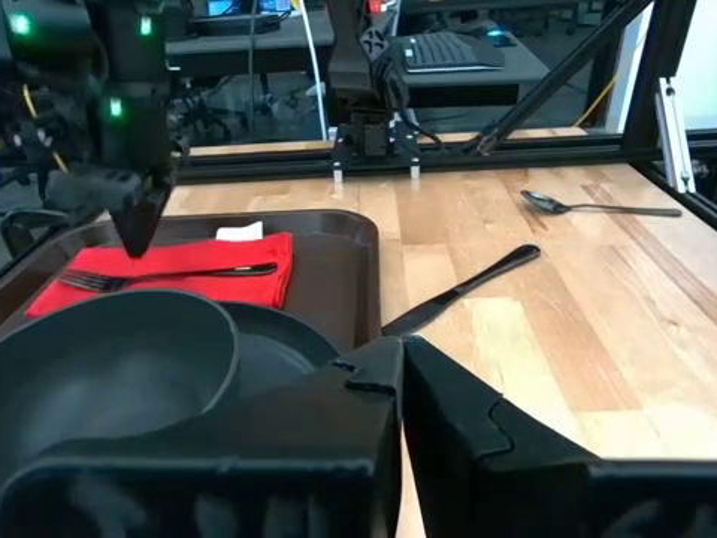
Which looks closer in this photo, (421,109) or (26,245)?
(26,245)

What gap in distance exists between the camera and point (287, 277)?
452mm

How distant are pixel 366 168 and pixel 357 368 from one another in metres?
0.617

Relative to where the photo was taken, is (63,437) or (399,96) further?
(399,96)

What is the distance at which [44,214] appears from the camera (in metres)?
0.558

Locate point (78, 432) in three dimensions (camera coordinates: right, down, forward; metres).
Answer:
(-0.162, 0.095, 0.276)

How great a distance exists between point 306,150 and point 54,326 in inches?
19.94

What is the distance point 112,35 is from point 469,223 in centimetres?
38.3

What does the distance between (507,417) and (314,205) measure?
0.560 m

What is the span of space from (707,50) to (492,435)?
1495 millimetres

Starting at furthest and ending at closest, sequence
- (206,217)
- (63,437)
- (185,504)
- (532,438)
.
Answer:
(206,217), (63,437), (532,438), (185,504)

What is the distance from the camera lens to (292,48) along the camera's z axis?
0.935 metres

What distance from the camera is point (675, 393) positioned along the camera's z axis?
12.66 inches

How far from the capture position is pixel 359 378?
0.236ft

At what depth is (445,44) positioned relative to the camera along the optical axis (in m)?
1.108

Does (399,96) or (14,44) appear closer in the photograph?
(14,44)

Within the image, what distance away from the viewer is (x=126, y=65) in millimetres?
346

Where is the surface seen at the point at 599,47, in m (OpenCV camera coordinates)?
(0.309, -0.284, 0.621)

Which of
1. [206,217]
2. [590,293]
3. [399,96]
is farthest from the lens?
[399,96]

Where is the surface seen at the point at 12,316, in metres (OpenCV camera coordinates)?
(-0.312, 0.043, 0.430)

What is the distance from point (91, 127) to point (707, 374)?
0.475 m

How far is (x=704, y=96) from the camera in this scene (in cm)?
120.2

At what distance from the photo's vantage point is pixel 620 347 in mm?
362
